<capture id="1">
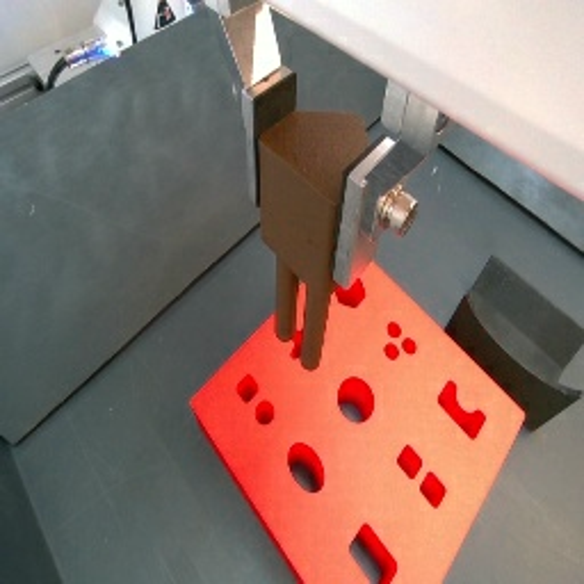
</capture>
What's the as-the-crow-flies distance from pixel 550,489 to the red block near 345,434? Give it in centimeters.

22.2

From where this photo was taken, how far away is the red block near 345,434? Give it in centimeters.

33.0

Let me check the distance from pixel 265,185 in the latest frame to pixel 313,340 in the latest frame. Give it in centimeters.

6.5

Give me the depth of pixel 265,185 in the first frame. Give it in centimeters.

14.5

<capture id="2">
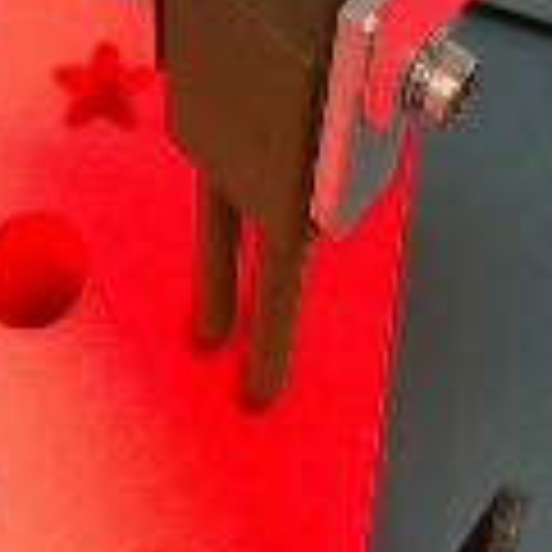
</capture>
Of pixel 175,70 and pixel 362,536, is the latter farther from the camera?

yes

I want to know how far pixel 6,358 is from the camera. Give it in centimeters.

20.7

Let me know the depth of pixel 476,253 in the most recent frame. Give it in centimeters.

31.5

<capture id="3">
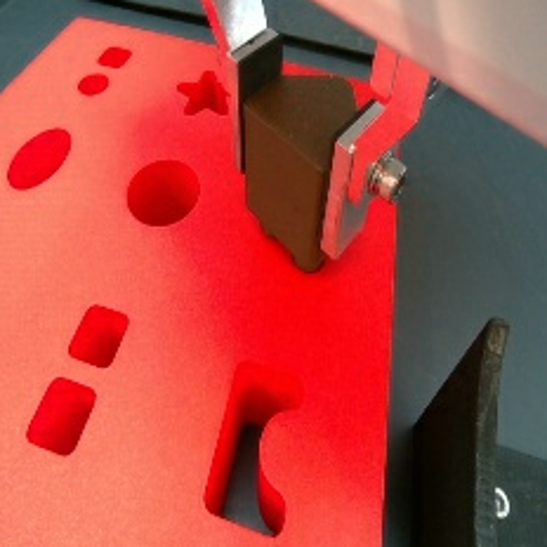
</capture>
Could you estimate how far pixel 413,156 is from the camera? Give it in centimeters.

28.1

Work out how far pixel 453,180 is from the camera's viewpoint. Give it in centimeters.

27.2

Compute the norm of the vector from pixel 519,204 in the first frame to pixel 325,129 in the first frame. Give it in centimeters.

51.2

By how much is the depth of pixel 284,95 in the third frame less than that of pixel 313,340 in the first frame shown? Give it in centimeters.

4.5

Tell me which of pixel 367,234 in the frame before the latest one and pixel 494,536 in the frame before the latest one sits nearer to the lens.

pixel 494,536 in the frame before the latest one

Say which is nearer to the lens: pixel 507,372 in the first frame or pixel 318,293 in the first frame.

pixel 318,293 in the first frame

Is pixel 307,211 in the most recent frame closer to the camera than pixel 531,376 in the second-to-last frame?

yes

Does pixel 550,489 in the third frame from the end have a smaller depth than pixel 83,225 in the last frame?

no

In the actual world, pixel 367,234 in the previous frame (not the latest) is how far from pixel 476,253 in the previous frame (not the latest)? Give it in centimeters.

8.8

